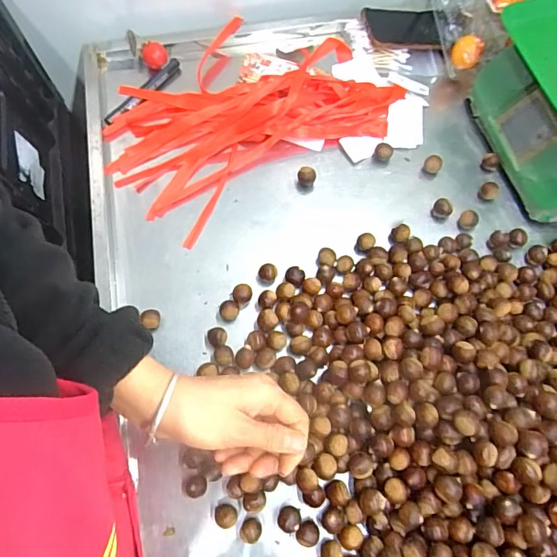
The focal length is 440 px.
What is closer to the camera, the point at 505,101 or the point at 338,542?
the point at 338,542

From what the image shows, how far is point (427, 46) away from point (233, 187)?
1.167 ft

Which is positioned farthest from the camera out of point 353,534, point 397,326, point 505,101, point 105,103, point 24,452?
point 105,103

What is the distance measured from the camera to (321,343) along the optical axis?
0.487 meters

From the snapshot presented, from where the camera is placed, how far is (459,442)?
0.427 metres

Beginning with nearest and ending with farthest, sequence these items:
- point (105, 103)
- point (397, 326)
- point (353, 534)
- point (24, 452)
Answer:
point (24, 452) → point (353, 534) → point (397, 326) → point (105, 103)

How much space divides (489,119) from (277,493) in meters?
0.535

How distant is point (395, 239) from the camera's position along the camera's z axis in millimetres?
543

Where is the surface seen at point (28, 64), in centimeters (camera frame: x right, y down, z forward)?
(-35.3, -30.1, 62.0)

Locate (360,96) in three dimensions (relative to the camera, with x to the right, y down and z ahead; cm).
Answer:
(11.0, -24.4, 59.1)

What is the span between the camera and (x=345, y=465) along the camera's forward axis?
0.443 meters

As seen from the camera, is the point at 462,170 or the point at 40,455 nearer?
the point at 40,455

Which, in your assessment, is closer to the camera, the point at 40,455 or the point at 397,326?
the point at 40,455

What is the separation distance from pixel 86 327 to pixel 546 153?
546mm

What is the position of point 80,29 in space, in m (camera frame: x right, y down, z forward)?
(-0.284, -0.357, 0.632)

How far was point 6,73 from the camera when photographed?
547mm

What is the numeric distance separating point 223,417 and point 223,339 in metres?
0.164

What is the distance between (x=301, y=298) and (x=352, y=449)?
0.546ft

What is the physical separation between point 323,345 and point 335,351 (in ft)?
0.045

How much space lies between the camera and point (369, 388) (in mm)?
450

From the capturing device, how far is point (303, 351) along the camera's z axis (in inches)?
19.19

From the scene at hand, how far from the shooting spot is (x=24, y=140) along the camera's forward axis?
570 millimetres

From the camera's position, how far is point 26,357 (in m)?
0.213
